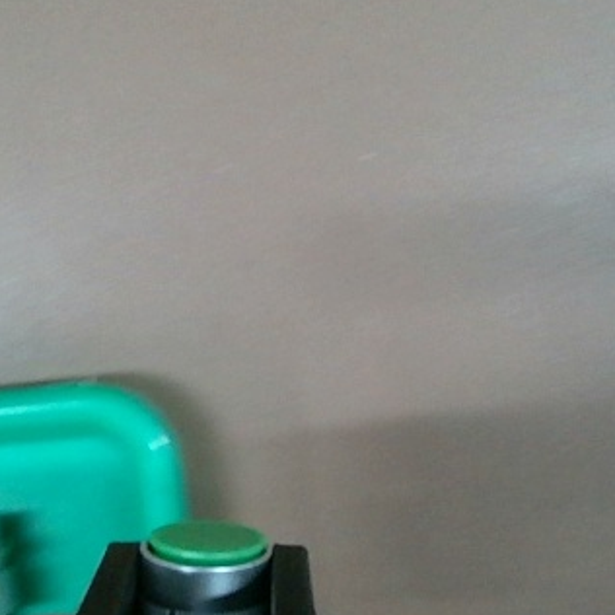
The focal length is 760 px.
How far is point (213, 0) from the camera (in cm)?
24.8
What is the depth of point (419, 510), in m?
0.26
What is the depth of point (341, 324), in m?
0.26
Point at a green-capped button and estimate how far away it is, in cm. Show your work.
Location: (203, 543)
Opposite edges: (148, 542), (267, 542)
Size in the image = 267 − 148 = 119 px
True size ≈ 2.4 cm
Distance = focal length × true size / size in the image = 760 × 2.4 / 119 = 15.3 cm
